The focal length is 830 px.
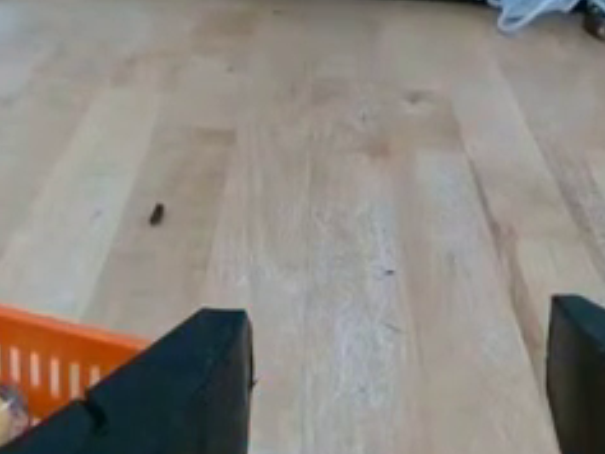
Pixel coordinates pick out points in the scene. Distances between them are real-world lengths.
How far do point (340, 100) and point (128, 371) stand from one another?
0.478 meters

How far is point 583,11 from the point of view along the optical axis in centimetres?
72.1

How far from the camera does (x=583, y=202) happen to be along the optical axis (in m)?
0.454

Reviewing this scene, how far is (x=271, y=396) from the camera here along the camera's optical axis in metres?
0.321

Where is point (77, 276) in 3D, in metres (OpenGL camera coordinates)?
(-0.101, -0.022, -0.377)

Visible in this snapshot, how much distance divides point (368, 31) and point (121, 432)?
0.620 meters

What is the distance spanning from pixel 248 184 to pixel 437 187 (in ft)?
0.344

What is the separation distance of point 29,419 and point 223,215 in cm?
17.6

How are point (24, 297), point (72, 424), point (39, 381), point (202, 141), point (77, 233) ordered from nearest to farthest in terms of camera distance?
point (72, 424) → point (39, 381) → point (24, 297) → point (77, 233) → point (202, 141)

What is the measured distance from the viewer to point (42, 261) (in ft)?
1.262

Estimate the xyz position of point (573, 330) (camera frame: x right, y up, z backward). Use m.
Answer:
(0.031, -0.012, -0.096)

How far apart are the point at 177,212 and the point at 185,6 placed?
1.057 feet

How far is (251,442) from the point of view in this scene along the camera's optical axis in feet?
0.992

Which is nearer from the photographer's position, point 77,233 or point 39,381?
point 39,381

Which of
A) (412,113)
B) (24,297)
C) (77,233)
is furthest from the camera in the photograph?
(412,113)

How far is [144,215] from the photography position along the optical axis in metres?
0.420

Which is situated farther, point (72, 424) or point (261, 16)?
point (261, 16)

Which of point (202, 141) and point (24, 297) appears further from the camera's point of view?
point (202, 141)

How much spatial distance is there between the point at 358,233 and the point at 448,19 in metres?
0.346

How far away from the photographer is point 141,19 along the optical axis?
659mm

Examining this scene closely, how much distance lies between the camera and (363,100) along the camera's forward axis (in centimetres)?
55.0

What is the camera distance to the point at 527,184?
1.534ft

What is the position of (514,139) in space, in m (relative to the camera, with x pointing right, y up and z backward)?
(0.133, 0.056, -0.514)
